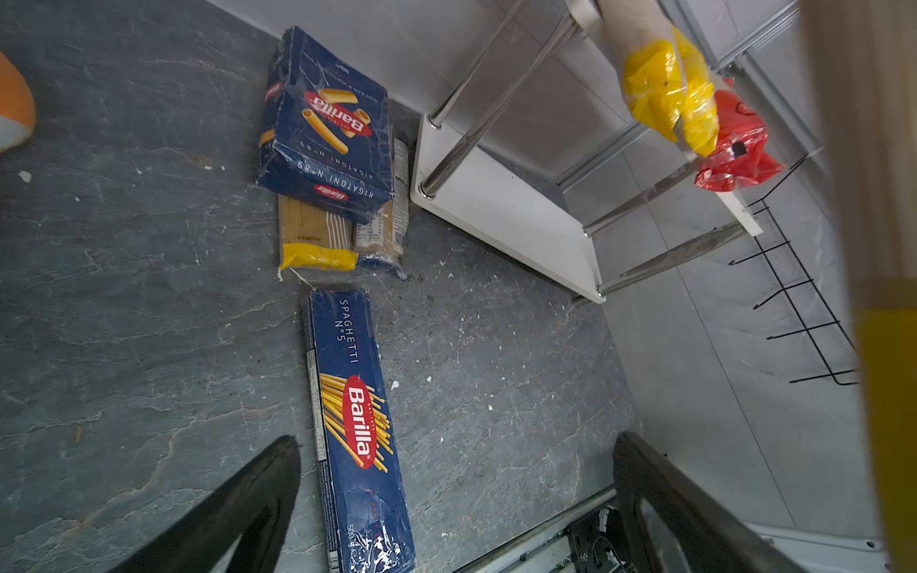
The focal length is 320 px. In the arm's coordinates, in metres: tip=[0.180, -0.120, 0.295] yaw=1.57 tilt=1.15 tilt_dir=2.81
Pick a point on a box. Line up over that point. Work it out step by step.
Box: at (323, 146)
Spot straight below the gripper: (264, 483)
Offset right in the picture ~ -0.045 m (measured parallel to the ground, though from here the point appears right of the landing spot)
Offset up in the picture ~ 0.303 m
Picture right, in the arm's axes = (cos(yaw), sin(yaw)) = (cos(1.57), sin(1.57)) = (0.001, 1.000)
Picture up, in the arm's axes = (-sin(yaw), cos(yaw)) = (-1.000, 0.001)
Move = offset right * picture right + offset up * picture up = -0.045 * (0.001, 1.000) + 0.303 * (-1.000, 0.001) = (-0.303, -0.045) m
New position = tip + move = (0.180, -0.120) + (-0.303, -0.045) = (-0.123, -0.165) m
Length of the move = sqrt((-0.303)**2 + (-0.045)**2) = 0.306 m
Already lined up (within 0.02 m)? 0.306 >= 0.02, so no
